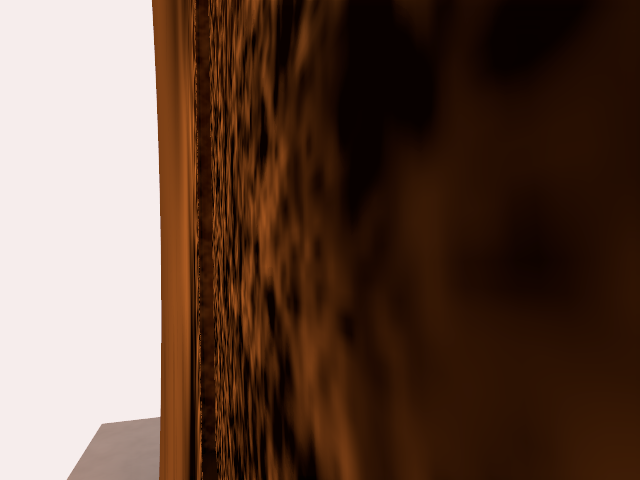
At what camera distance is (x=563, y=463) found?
0.060m

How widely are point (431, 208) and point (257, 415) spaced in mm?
350

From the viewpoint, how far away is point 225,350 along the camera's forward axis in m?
0.889

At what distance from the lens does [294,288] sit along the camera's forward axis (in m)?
0.229

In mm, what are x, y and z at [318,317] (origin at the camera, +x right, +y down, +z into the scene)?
(-1, 33, 184)

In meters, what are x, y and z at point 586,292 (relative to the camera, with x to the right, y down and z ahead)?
(0.035, 0.007, 0.056)

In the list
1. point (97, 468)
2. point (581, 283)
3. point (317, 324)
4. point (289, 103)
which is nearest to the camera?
point (581, 283)

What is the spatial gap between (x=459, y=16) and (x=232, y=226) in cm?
59.2

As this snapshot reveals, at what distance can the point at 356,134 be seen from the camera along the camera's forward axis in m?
0.136

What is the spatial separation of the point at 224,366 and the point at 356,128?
88.6cm

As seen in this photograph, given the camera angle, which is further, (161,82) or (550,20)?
(550,20)

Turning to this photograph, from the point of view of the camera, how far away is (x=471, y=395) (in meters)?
0.080

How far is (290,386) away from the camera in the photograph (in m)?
0.244

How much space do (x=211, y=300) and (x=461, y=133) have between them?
5.562ft

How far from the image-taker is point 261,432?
14.40 inches

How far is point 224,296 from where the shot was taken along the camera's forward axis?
89.7 centimetres

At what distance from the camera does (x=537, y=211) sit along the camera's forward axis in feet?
0.210

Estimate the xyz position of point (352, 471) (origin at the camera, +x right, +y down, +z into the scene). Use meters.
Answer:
(0.011, 0.078, 0.145)

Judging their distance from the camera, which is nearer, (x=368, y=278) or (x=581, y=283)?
(x=581, y=283)

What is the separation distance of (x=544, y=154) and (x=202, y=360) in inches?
68.87

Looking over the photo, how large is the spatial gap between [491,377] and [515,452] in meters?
0.012

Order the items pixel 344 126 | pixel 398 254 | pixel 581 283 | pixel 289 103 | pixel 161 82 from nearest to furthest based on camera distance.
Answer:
1. pixel 161 82
2. pixel 581 283
3. pixel 398 254
4. pixel 344 126
5. pixel 289 103

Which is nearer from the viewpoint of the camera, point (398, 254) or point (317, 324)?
point (398, 254)
